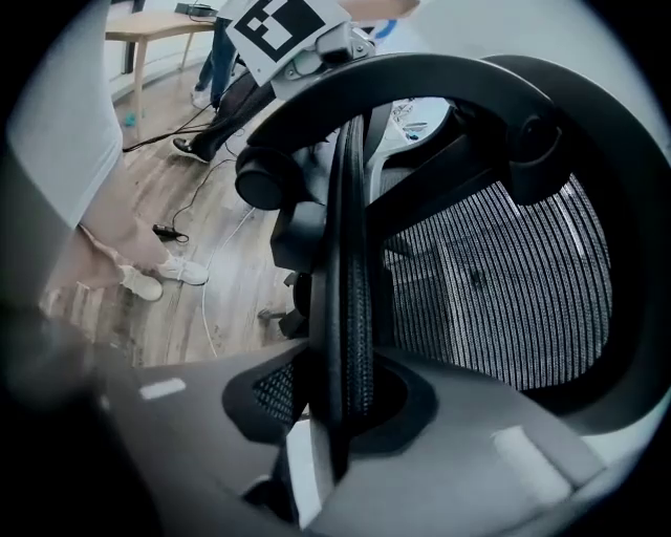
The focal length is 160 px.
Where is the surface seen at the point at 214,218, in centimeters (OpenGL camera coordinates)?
(-79.9, 29.2, -84.6)

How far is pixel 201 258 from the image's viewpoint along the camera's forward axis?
0.751 metres

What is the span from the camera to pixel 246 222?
3.263 ft

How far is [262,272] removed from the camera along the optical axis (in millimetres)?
991

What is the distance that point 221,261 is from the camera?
82.8cm

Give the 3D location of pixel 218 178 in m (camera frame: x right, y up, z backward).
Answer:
(-0.870, 0.619, -0.905)

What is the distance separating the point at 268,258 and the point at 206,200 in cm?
58.6

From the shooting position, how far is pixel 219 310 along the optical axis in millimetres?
753

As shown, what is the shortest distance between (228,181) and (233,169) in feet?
0.468

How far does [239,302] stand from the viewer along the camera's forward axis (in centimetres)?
84.3

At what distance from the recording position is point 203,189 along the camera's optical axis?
0.821 meters

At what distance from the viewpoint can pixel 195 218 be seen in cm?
76.0

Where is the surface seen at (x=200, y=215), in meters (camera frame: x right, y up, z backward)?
(-0.865, 0.305, -0.787)

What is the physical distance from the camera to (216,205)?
0.869m

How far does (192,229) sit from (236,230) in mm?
278

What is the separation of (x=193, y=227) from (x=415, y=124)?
11.738 ft
